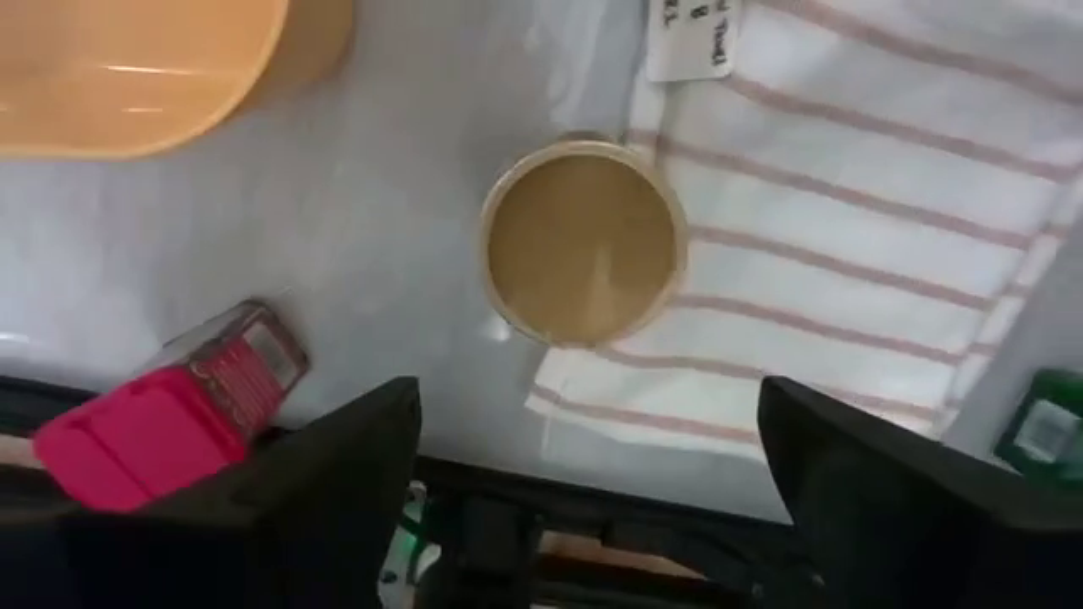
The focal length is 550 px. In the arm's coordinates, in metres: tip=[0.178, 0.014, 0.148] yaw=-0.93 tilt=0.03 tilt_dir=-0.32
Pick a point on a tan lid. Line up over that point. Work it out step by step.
Tan lid: at (584, 219)
Where the gripper would land: (575, 314)
Offset right in the picture: about 0.002 m
Offset up in the picture: about 0.028 m
Picture right, in the arm's axes = (cos(yaw), sin(yaw)) = (cos(-0.93), sin(-0.93)) = (0.598, -0.802)
Picture up, in the arm's axes = (-sin(yaw), cos(yaw)) = (0.802, 0.598)
Move = offset right * picture right + offset up * picture up = 0.002 * (0.598, -0.802) + 0.028 * (0.802, 0.598) = (0.024, 0.015) m
Goal = tip + move = (0.178, 0.014) + (0.024, 0.015) = (0.202, 0.029) m
Length of the move = sqrt(0.024^2 + 0.015^2) = 0.028 m
Lined up before moving (within 0.02 m)? 0.028 >= 0.02, so no
